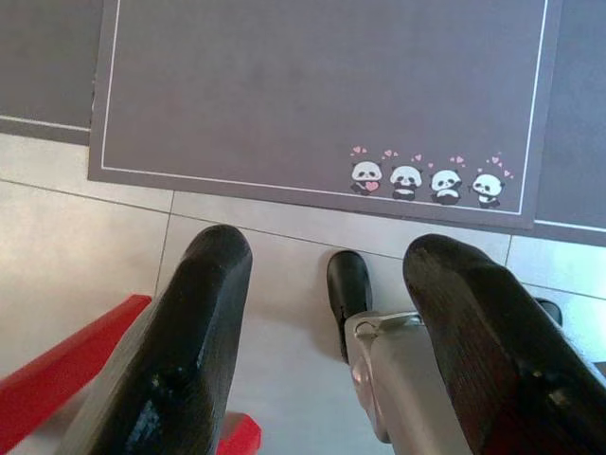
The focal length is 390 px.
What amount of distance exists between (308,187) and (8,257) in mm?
567

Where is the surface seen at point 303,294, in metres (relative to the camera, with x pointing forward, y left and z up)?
(0.655, 0.005, -0.115)

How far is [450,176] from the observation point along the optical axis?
0.62m

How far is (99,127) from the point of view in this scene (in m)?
0.67

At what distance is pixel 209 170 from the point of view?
65.4 centimetres

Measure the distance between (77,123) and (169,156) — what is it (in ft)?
0.58

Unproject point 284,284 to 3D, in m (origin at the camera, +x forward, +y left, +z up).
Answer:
(0.657, 0.037, -0.099)

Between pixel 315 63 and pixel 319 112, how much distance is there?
3.17 inches

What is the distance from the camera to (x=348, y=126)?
630 mm

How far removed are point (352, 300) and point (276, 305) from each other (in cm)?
13.4

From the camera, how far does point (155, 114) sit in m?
0.66

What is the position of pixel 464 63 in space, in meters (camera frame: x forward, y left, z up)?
(0.617, -0.254, 0.262)

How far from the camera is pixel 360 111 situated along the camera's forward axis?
628mm

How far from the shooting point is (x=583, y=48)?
609 mm

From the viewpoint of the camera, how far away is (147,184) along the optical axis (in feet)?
2.19

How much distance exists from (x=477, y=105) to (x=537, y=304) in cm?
63.2

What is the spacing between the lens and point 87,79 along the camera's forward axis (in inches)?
26.10

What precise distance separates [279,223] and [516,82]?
1.454 feet
